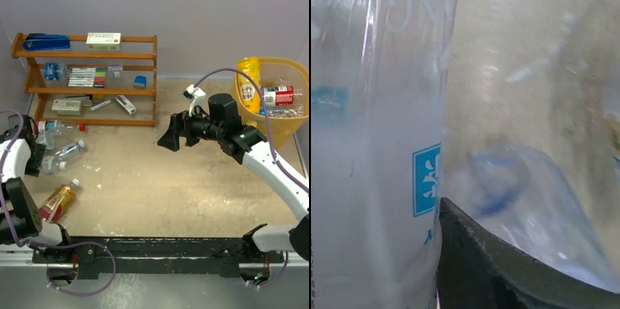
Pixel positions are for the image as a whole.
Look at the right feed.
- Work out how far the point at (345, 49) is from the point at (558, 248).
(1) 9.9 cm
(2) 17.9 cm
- (2) 17.9 cm
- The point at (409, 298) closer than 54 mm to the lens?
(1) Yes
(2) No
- (2) No
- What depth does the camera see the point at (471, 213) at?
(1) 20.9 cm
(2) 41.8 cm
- (1) 20.9 cm
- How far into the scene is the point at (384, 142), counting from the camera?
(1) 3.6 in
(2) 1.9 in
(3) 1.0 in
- (1) 3.6 in
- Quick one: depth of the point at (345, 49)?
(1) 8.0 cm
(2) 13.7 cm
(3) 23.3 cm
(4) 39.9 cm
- (1) 8.0 cm
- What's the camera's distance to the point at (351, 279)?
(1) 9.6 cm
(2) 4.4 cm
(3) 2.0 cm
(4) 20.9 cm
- (1) 9.6 cm
